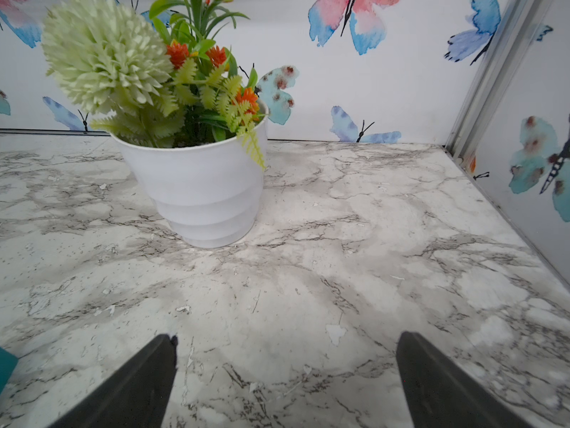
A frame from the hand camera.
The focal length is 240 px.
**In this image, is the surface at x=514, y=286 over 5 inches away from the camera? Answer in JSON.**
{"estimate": true}

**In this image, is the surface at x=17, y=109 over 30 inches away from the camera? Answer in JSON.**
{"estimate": false}

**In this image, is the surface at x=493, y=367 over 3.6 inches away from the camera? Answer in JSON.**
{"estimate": true}

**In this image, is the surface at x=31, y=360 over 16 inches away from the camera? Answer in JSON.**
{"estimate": false}

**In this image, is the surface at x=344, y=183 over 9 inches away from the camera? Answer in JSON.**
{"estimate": true}

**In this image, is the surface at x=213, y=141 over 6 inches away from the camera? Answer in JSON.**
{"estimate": true}

